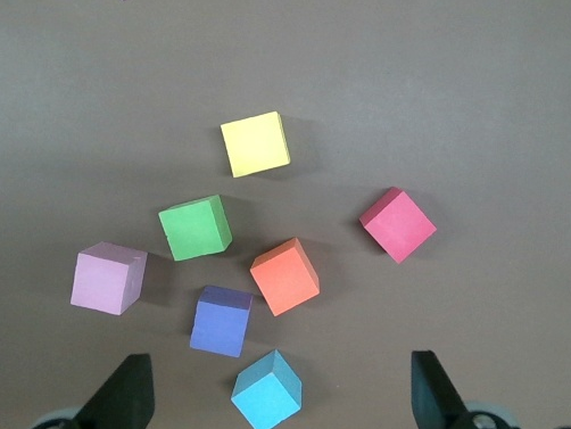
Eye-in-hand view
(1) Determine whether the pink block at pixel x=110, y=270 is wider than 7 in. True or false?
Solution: false
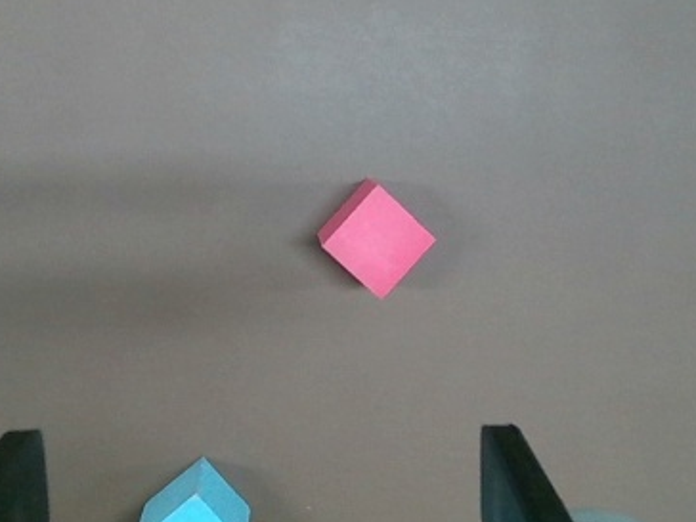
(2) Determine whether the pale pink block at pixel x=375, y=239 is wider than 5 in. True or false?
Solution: false
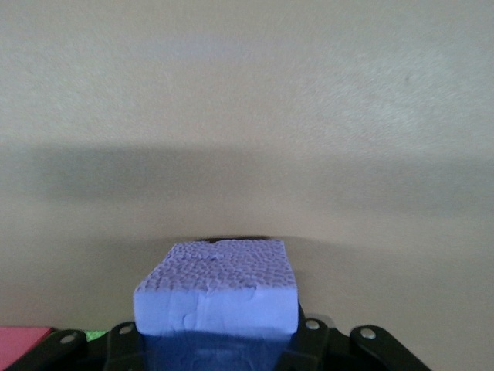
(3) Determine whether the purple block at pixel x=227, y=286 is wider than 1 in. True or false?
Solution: true
